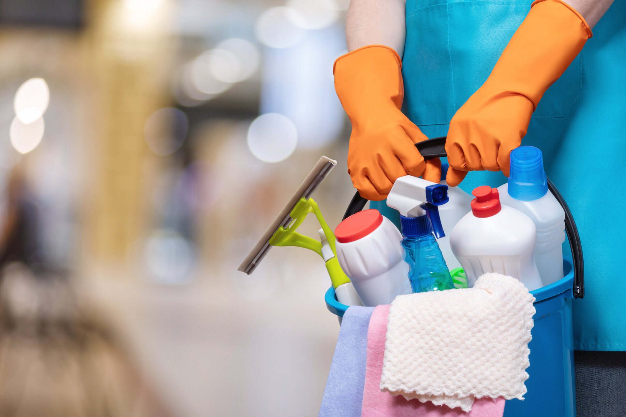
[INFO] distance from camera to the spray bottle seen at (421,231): 72 cm.
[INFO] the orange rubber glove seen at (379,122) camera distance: 89 cm.
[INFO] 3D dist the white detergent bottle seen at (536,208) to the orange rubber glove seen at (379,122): 26 cm.
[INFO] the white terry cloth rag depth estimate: 61 cm.
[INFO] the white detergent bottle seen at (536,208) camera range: 72 cm.
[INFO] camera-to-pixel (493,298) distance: 61 cm.
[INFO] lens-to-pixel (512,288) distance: 61 cm.
